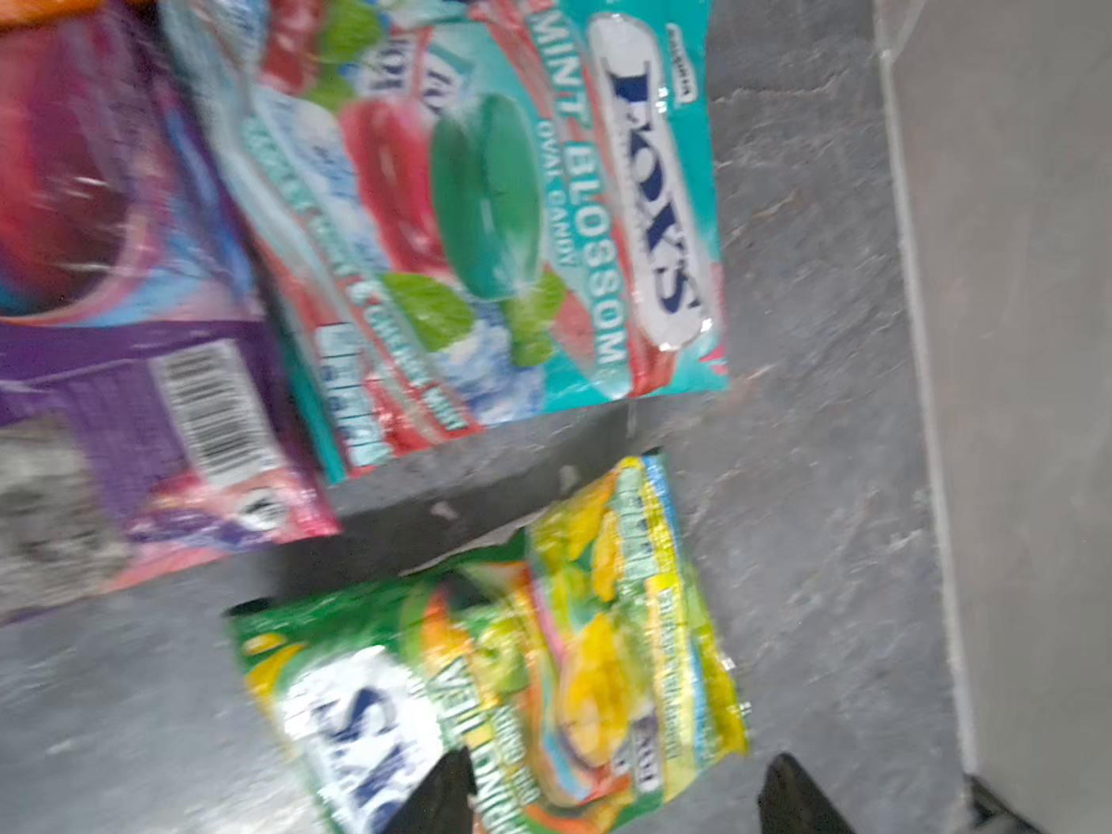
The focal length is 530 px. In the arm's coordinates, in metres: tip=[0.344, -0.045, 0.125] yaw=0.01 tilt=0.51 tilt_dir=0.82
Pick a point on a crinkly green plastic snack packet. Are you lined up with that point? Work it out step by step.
Crinkly green plastic snack packet: pixel (469, 162)
Where the gripper would land: (537, 615)
Offset right in the image ≈ -0.019 m
Offset up in the image ≈ 0.126 m
Image right, in the arm's axes = (cos(yaw), sin(yaw)) = (cos(0.01), sin(0.01)) = (1.000, 0.010)
Image up, in the arm's axes = (-sin(yaw), cos(yaw)) = (-0.010, 1.000)
Move = offset right × image right + offset up × image up = -0.019 × (1.000, 0.010) + 0.126 × (-0.010, 1.000) = (-0.020, 0.126) m
New position = tip + move = (0.344, -0.045) + (-0.020, 0.126) = (0.324, 0.081) m
Distance to move = √((-0.020)² + 0.126²) = 0.128 m
Lined up (within 0.02 m)? 0.128 ≥ 0.02, so no
